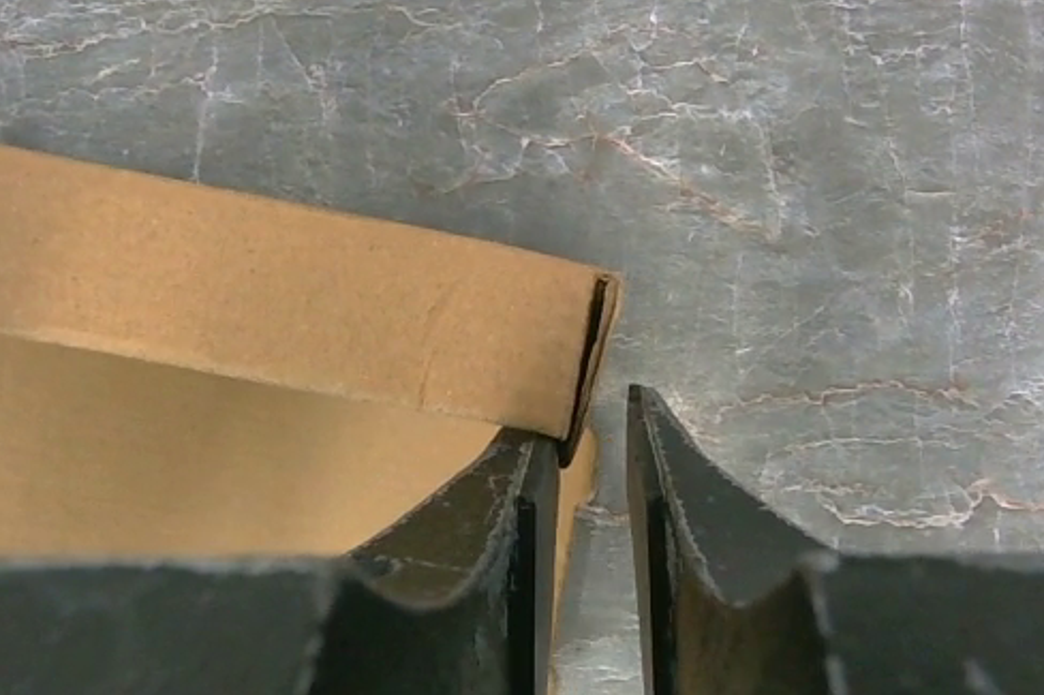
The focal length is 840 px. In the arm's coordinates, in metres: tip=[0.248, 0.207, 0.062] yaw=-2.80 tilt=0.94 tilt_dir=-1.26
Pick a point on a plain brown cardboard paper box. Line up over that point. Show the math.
Plain brown cardboard paper box: pixel (144, 443)
Where the gripper would land: (582, 395)
Error right in the picture ≈ -0.100 m
Error up in the picture ≈ -0.010 m
Picture right, in the arm's axes = (cos(yaw), sin(yaw)) = (cos(-2.80), sin(-2.80)) = (-0.942, -0.335)
Picture up, in the arm's axes = (-sin(yaw), cos(yaw)) = (0.335, -0.942)
Move = error right · picture right + error up · picture up = -0.100 · (-0.942, -0.335) + (-0.010) · (0.335, -0.942) = (0.091, 0.043) m
Goal = tip + move = (0.248, 0.207) + (0.091, 0.043) = (0.339, 0.250) m
Distance to move = √(0.091² + 0.043²) = 0.101 m
Lined up to begin with (within 0.02 m)? 0.101 ≥ 0.02, so no
